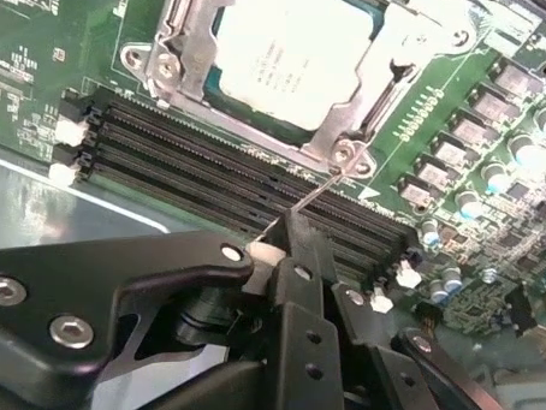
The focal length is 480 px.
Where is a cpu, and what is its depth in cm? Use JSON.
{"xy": [291, 52], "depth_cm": 15.3}
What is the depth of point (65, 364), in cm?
6.7
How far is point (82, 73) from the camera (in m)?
0.17
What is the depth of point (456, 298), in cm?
23.8
